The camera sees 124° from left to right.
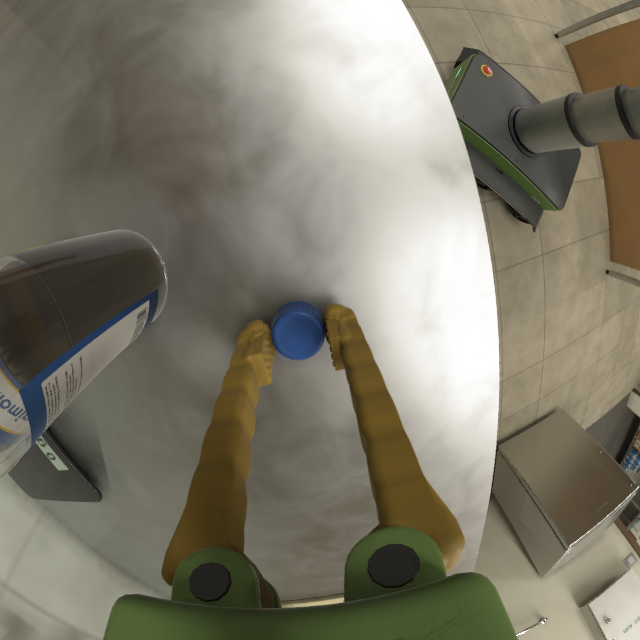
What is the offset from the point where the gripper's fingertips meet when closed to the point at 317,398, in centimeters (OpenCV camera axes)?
(1.1, 4.7, 2.8)

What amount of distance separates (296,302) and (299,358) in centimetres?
3.3

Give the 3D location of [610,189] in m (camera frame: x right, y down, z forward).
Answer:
(1.600, -0.719, 0.938)

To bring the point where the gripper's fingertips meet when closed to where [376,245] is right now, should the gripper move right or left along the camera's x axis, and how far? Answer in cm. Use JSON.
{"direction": "right", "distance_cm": 4.6}

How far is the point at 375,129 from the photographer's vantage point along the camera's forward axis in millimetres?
142

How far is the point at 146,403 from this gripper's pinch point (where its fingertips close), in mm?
135

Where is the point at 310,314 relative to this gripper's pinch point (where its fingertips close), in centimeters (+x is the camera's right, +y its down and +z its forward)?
(0.7, -1.1, -1.2)

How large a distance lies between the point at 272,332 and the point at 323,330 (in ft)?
0.09

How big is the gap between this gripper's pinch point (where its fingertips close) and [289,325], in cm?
1.3

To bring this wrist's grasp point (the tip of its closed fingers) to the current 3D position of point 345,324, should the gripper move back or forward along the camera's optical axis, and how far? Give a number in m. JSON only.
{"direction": "back", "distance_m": 0.020}

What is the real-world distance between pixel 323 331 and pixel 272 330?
0.03 m

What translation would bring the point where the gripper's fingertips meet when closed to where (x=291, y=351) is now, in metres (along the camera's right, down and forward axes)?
(-0.004, 0.010, -0.006)

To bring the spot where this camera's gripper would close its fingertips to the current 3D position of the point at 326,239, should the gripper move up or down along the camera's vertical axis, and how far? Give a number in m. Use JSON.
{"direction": "up", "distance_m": 0.054}

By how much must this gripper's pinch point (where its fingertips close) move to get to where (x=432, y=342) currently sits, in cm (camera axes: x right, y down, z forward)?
(9.0, 0.7, 2.0)

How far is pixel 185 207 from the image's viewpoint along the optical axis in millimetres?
150

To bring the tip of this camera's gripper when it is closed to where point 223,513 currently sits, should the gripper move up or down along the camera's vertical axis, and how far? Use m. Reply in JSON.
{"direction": "down", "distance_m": 0.039}

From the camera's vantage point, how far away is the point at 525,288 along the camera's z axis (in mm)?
1146

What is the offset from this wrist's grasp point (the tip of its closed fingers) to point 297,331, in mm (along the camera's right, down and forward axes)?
(0, -2, -10)

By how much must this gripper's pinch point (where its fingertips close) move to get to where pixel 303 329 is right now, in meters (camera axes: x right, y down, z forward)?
(0.004, -0.003, -0.010)

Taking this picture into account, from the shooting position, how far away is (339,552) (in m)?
0.29
